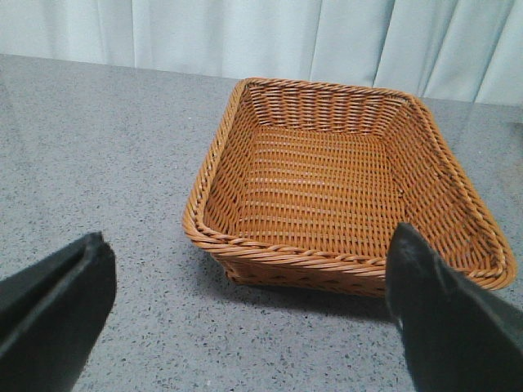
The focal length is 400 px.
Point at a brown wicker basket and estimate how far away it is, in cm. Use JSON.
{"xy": [327, 188], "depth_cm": 43.5}
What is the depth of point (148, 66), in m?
0.721
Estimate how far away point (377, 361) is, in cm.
28.2
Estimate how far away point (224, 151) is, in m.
0.390
